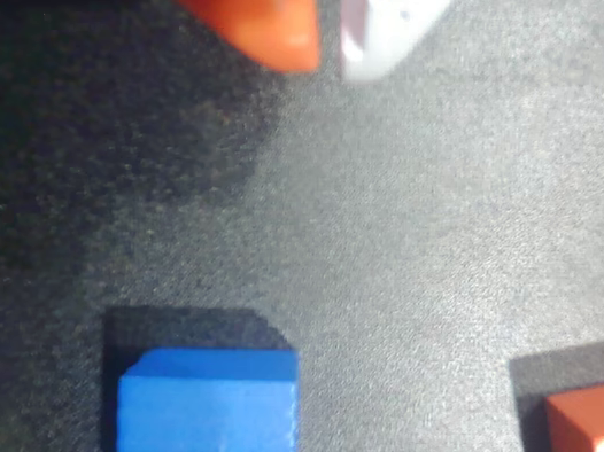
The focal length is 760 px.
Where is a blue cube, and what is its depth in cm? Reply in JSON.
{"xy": [186, 399], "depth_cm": 14.8}
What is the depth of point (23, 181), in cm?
16.6
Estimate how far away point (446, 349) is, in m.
0.18
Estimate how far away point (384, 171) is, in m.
0.17
